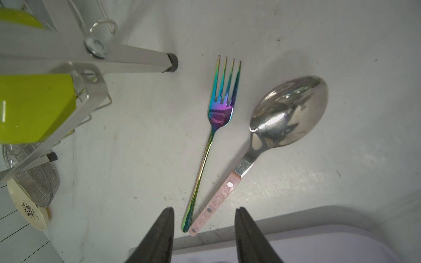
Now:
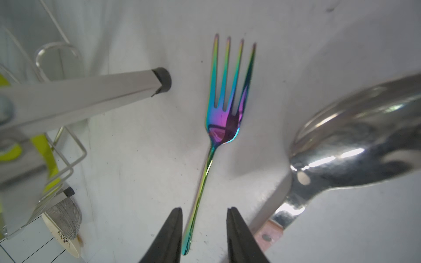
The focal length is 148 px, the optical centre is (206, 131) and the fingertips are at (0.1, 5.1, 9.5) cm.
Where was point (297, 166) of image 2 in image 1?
[252, 129]
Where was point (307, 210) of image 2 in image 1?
[256, 162]
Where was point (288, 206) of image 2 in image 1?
[245, 160]
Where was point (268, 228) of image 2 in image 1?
[232, 177]
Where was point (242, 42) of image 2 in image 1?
[233, 60]
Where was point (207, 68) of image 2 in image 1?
[206, 61]
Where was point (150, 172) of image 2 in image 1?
[146, 138]
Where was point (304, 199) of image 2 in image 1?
[255, 155]
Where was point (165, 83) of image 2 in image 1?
[174, 65]
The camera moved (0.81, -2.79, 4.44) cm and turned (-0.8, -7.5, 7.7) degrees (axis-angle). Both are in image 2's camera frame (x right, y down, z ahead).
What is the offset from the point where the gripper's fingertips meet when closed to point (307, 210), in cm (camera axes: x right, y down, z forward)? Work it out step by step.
Match in image 1: (256, 162)
Lens distortion: small
With the camera's turn undone = (256, 162) rotated by (0.8, 7.5, -7.7) degrees = (282, 153)
Shift in y = 153 - 210 = -57 px
Pixels from centre = 153 - 131 = 22 px
Depth = (focal length * move down - pixels from centre * move ahead) / shift = (148 * (-2.79) - 22 * 4.44) / (-57) = (-412.92 - 97.68) / (-57) = -510.6 / (-57) = 9.0 cm
Right of the camera ~ 6.1 cm
Down from the camera ~ 4.5 cm
Offset = (right, down, depth) - fingertips = (6.1, 4.5, 9.0) - (0.1, 5.1, 9.5) = (6.0, -0.6, -0.5) cm
Between the fingers? no
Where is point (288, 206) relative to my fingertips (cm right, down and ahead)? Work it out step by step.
Match in image 1: (245, 160)
Lens distortion: small
With the camera's turn undone = (245, 160) rotated by (0.8, 7.5, -7.7) degrees = (270, 152)
Shift in y = 152 - 206 = -54 px
Pixels from centre = 152 - 131 = 21 px
Depth = (focal length * move down - pixels from centre * move ahead) / shift = (148 * (-2.79) - 21 * 4.44) / (-54) = (-412.92 - 93.24) / (-54) = -506.16 / (-54) = 9.4 cm
Right of the camera ~ 5.2 cm
Down from the camera ~ 4.4 cm
Offset = (right, down, depth) - fingertips = (5.2, 4.4, 9.4) - (0.1, 5.1, 9.5) = (5.1, -0.7, -0.1) cm
Between the fingers? no
